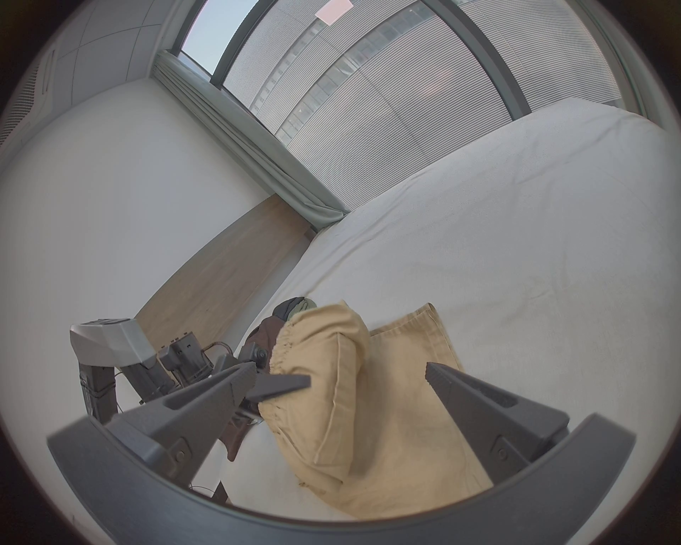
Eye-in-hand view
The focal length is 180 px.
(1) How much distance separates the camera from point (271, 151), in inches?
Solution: 42.4
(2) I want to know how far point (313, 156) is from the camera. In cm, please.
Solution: 115.5
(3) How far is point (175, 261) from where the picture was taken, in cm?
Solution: 77.2
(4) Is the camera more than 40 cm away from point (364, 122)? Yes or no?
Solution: Yes.
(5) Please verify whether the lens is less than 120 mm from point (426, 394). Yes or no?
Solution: No.
